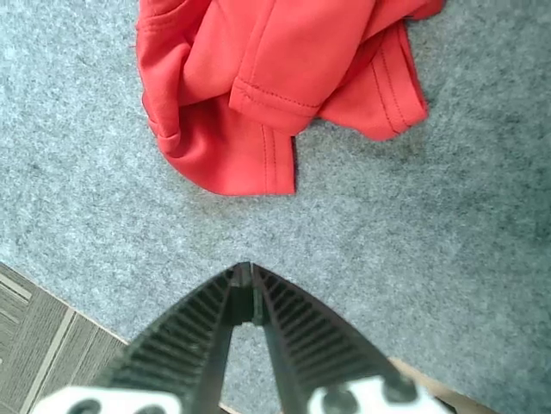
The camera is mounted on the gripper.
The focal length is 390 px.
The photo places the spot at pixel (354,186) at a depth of 234mm.
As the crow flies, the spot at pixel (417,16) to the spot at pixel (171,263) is 208mm.
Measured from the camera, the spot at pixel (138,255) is 268mm away.
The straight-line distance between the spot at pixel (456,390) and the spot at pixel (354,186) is 132mm.
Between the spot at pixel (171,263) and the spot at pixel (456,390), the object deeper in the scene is the spot at pixel (171,263).
